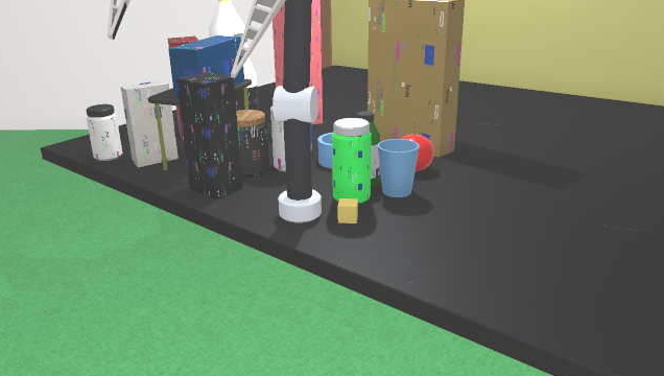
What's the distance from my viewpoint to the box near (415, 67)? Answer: 115.6 cm.
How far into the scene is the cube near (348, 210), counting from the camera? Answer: 90.3 cm.
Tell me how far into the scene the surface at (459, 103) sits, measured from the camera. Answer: 155.6 cm.
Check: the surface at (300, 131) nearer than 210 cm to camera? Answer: Yes.
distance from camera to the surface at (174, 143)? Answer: 118.6 cm.
